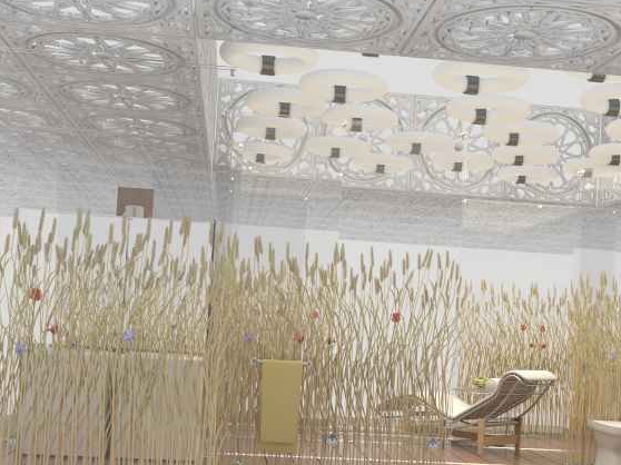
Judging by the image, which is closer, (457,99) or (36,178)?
(36,178)

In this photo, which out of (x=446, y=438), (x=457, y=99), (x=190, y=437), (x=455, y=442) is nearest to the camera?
(x=190, y=437)

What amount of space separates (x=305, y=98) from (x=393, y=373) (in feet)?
8.80

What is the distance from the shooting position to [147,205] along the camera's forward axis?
576 centimetres

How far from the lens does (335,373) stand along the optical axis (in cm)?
701

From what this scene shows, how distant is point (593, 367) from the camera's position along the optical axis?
845cm

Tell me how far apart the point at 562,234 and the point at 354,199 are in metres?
4.71

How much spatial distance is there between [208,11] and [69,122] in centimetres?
105

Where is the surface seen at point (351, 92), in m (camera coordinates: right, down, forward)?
(0.34, -1.15, 8.30)

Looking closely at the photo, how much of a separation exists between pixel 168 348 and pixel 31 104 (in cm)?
160

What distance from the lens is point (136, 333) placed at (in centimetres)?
569

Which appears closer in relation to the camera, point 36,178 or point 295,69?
point 36,178

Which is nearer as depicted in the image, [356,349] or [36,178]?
[36,178]

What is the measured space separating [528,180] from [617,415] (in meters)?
4.32

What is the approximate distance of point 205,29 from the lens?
5803 mm

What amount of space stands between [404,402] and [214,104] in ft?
8.58

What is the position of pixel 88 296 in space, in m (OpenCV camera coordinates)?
(-1.27, 0.37, 5.68)

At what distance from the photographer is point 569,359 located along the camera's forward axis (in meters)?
8.51

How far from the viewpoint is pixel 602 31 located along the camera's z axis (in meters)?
5.38

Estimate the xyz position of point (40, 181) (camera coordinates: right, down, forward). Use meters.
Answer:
(-1.54, -0.29, 5.72)

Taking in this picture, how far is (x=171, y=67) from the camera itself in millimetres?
5838

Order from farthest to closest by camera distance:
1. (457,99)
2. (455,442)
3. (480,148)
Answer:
(480,148), (455,442), (457,99)

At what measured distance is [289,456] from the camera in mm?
6934
